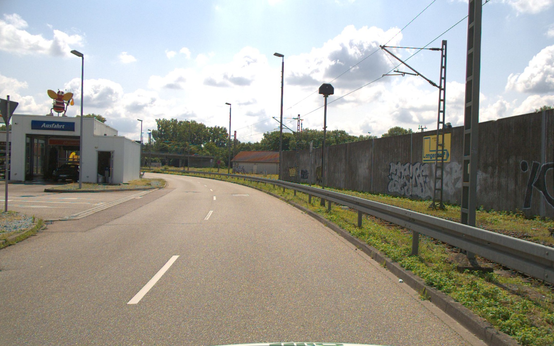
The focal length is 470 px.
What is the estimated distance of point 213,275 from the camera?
6.78 metres

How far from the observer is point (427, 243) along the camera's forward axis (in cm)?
974

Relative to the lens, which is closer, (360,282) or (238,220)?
(360,282)

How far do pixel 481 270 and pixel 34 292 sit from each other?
6.13 metres

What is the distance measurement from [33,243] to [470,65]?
352 inches

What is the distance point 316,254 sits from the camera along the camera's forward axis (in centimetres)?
852

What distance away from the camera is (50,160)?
3868 centimetres

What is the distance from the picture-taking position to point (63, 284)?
6267 millimetres

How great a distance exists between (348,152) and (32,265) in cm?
3518

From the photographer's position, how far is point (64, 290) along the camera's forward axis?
5.87 metres

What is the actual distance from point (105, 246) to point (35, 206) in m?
9.81

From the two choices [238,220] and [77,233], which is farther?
[238,220]

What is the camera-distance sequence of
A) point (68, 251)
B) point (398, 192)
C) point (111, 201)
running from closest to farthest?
point (68, 251), point (111, 201), point (398, 192)

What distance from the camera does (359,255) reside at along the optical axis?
8427 millimetres

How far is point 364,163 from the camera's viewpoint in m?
37.2

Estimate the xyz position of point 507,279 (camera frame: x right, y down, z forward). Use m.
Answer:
(3.19, 1.47, 6.56)

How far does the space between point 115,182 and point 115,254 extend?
26.9 m

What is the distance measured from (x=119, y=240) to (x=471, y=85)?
757 cm

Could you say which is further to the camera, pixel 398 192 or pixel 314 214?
pixel 398 192

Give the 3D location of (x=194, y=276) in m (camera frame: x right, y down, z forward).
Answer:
(-1.24, 1.45, 6.66)

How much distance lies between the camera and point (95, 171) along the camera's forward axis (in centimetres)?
3339

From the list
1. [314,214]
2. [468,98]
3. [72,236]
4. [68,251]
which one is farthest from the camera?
[314,214]

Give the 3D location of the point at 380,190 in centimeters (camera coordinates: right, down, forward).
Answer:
(721, 141, 3396)
